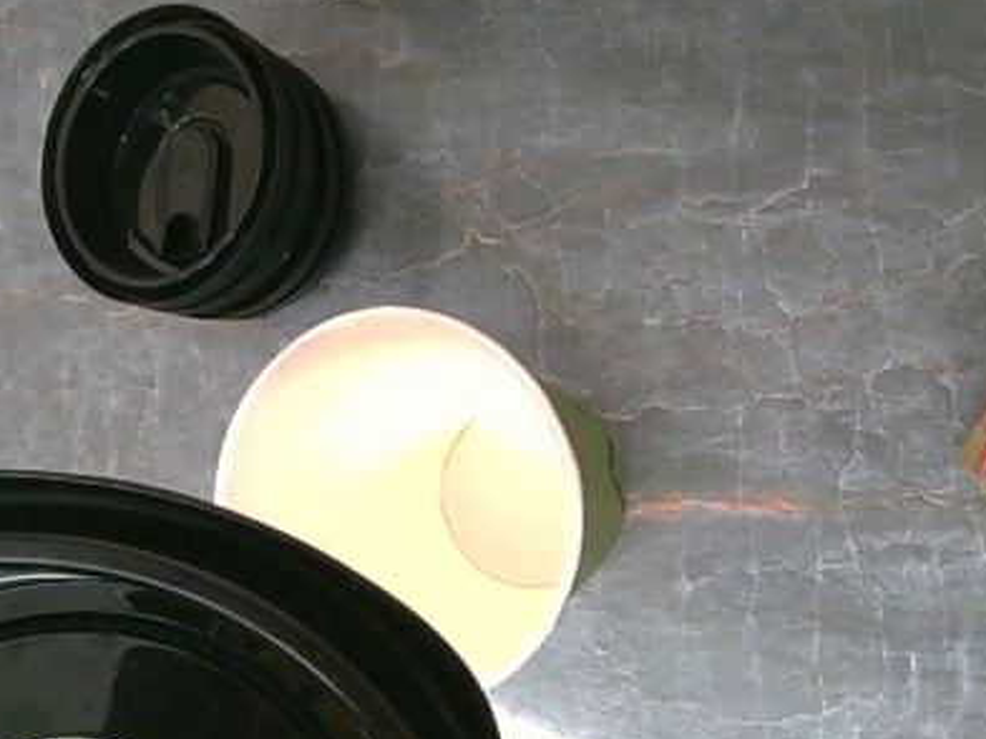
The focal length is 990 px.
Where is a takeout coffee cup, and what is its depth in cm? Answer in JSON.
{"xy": [398, 446], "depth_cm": 30.5}
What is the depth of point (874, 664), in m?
0.28
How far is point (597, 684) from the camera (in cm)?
31.4
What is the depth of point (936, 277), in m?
0.27
